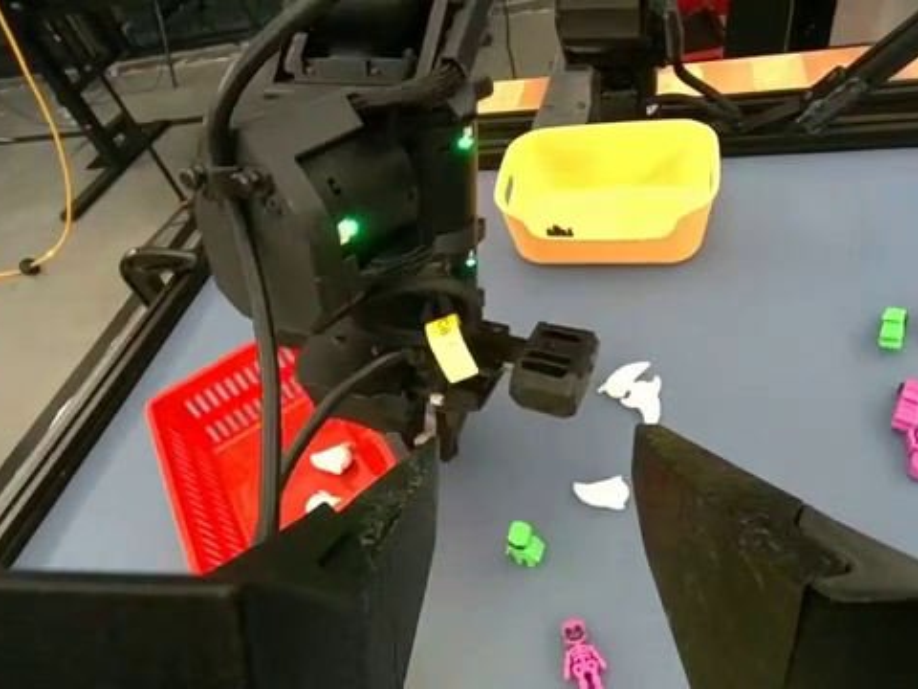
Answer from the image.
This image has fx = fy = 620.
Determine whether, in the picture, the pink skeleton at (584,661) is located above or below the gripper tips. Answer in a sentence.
The pink skeleton at (584,661) appears below the gripper tips in the picture.
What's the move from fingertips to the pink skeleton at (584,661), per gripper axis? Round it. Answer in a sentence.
The end effector reaches the pink skeleton at (584,661) with its fingertips after moving 4 cm right, 18 cm down and 12 cm forward.
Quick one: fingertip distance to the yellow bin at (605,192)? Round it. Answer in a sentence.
The gap from the gripper tips to the yellow bin at (605,192) is around 44 cm.
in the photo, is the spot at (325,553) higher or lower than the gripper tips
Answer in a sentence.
The spot at (325,553) is lower in the photo.
